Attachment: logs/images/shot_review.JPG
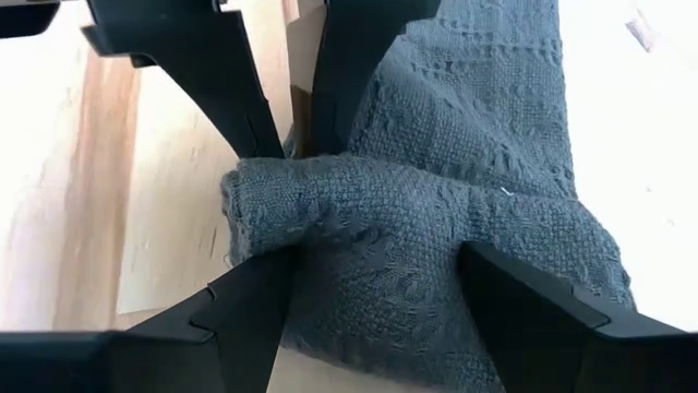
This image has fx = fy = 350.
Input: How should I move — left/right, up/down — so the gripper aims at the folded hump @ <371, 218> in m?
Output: I'd say 0.00 m to the left and 0.02 m up.
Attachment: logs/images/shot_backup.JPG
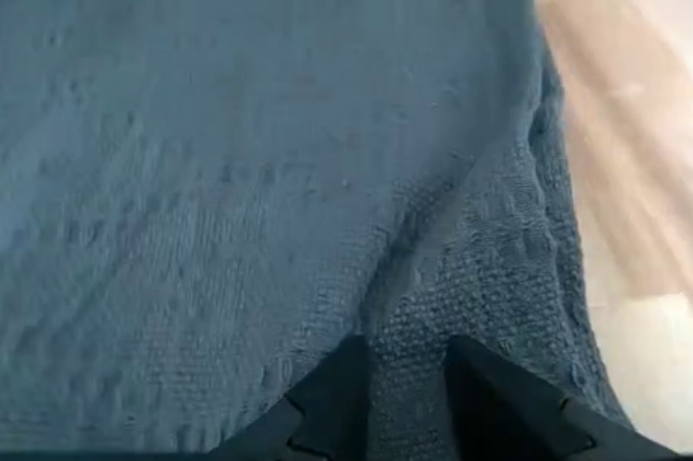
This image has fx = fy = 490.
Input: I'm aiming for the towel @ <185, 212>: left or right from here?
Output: Going by the photo, left.
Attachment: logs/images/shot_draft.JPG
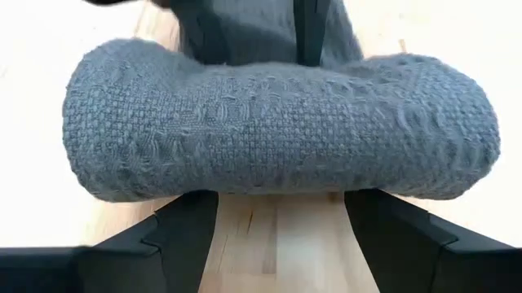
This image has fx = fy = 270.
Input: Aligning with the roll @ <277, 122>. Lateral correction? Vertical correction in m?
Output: Approximately 0.01 m to the left and 0.04 m up.
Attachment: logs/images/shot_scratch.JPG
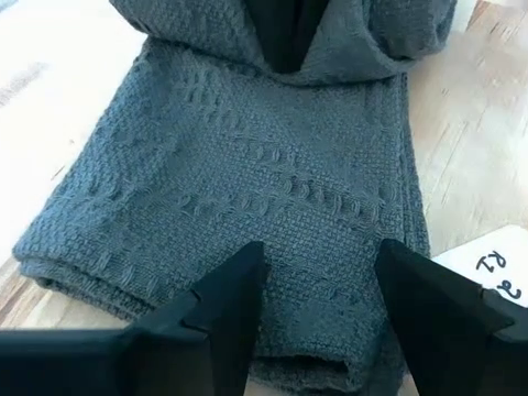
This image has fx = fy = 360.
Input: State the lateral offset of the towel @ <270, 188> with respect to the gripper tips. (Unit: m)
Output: I'd say 0.02 m to the left.
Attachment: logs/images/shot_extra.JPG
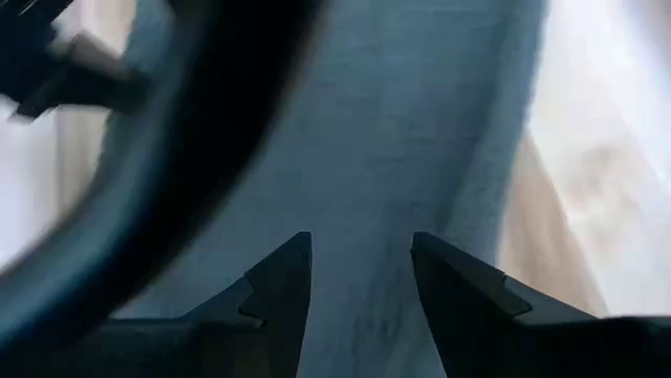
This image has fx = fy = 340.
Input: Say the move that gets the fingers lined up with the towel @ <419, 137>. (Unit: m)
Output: The offset is 0.03 m to the right and 0.02 m up.
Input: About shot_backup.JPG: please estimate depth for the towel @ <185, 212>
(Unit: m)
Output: Looks like 0.12 m.
